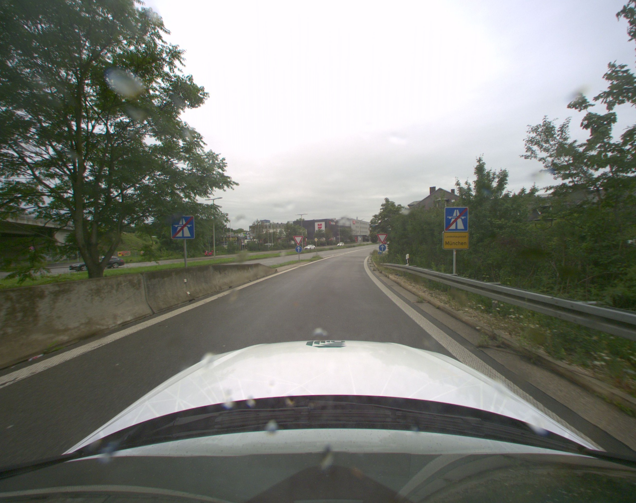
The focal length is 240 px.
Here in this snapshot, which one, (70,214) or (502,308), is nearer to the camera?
(502,308)

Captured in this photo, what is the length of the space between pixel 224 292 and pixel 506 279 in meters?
9.51

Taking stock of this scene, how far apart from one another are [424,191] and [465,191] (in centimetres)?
305

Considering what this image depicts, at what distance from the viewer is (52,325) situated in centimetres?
379

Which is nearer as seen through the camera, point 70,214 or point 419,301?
point 419,301

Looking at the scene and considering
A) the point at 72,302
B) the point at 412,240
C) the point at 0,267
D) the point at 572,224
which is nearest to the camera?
the point at 72,302

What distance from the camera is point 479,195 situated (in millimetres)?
9818

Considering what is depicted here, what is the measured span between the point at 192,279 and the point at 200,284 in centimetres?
50

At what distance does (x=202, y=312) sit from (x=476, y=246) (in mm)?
10261

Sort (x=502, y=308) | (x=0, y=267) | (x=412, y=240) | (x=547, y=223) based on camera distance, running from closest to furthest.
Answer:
(x=502, y=308), (x=547, y=223), (x=0, y=267), (x=412, y=240)

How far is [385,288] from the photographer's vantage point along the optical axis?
9.47 m

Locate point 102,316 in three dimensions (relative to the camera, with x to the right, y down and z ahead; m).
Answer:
(-4.20, 1.26, 4.55)

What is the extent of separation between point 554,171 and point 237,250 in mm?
60331

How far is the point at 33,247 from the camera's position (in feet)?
26.9

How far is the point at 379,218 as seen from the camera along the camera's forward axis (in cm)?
2543

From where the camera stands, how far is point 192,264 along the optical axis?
2643cm

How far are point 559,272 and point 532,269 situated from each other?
2.21m

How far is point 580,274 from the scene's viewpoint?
18.9ft

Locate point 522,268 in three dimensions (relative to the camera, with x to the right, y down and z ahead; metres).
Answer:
(6.95, 0.64, 8.26)

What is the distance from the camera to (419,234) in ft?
51.5

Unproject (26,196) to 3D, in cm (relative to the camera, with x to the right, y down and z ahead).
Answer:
(-1062, -190, 854)

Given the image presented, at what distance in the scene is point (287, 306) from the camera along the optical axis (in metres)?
6.44
